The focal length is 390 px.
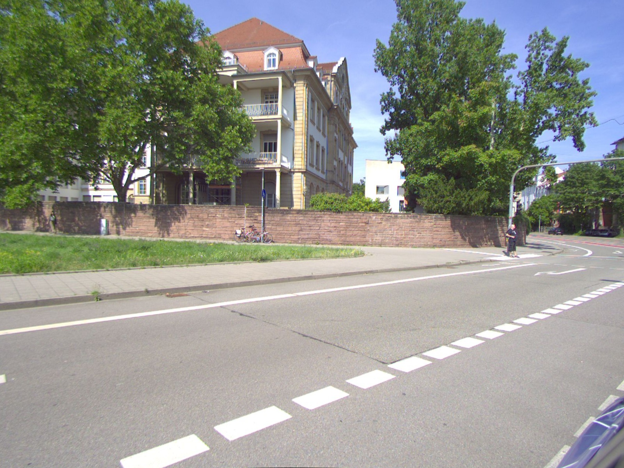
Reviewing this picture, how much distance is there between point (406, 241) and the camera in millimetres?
26651

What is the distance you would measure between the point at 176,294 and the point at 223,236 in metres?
17.3

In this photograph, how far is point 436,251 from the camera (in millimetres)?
22645

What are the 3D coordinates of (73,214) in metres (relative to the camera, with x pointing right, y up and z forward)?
(-17.87, 1.43, 28.24)

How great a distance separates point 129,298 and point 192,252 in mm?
6847

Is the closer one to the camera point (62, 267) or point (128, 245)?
point (62, 267)

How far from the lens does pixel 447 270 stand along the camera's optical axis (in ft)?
47.8

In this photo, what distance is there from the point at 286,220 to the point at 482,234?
15.3 meters

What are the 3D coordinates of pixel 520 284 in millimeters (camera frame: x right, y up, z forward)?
(5705, -1343, 10907)

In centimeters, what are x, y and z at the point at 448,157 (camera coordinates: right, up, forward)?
(944, 508, 2719)

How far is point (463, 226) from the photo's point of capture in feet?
93.9

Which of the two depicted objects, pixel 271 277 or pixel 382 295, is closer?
pixel 382 295

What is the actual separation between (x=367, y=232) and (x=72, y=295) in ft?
66.7

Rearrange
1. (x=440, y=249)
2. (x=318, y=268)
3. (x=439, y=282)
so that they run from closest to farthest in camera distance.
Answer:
(x=439, y=282) → (x=318, y=268) → (x=440, y=249)

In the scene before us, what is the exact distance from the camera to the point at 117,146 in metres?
23.1

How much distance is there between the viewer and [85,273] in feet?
32.2

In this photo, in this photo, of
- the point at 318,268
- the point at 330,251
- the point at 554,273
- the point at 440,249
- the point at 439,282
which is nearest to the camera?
the point at 439,282

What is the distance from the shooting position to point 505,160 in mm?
26362

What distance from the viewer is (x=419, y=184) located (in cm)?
2916

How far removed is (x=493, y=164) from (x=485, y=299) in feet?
69.7

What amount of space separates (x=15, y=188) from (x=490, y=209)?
36618 millimetres

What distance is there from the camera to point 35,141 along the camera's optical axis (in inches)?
968

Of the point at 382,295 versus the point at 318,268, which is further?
the point at 318,268
